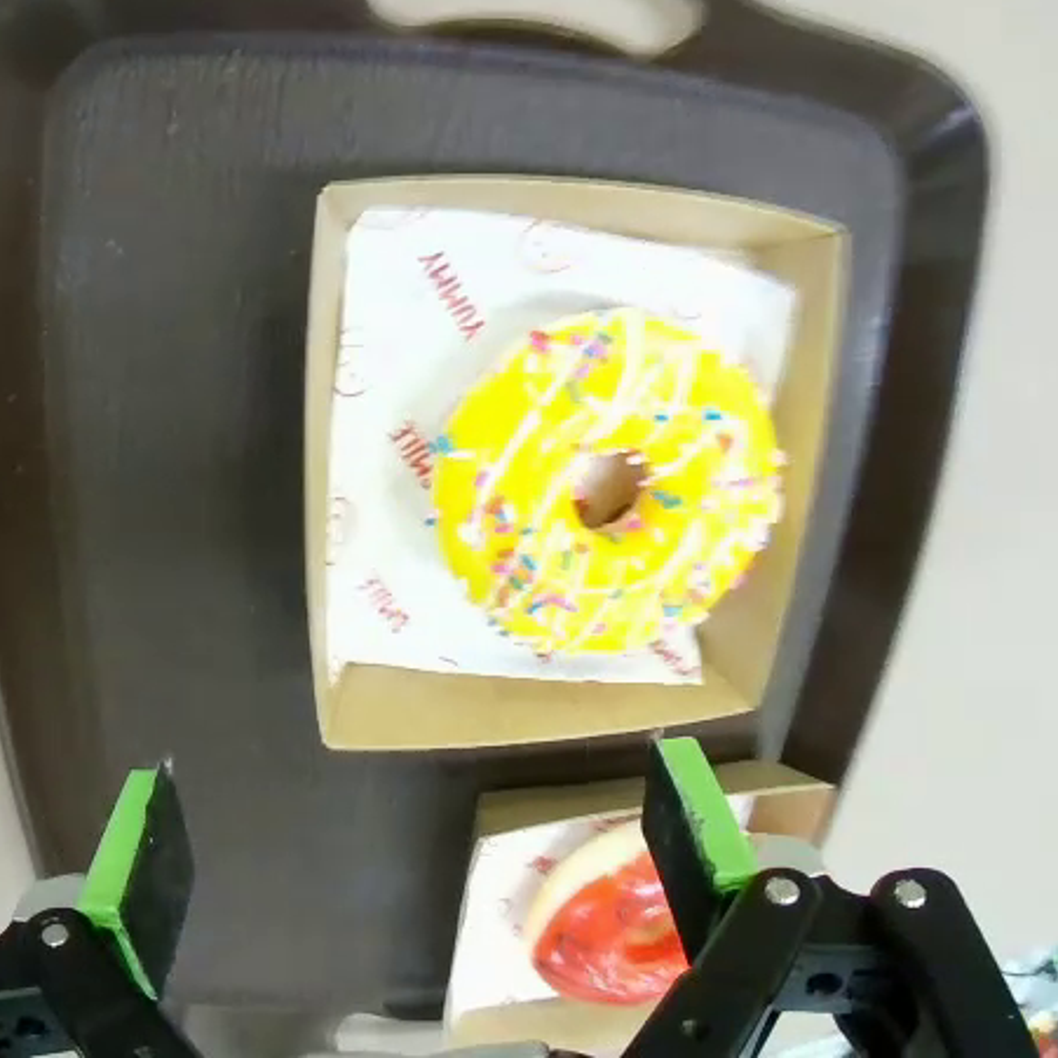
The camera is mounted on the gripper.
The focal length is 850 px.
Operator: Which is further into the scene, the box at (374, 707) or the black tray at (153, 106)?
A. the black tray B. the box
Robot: B.
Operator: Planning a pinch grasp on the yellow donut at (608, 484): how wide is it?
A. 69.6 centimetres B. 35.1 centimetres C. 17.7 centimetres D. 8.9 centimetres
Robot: D.
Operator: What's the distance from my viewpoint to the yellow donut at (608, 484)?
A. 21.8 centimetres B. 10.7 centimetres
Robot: A.
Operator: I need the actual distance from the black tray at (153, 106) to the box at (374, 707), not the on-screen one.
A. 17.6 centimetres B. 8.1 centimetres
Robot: A.
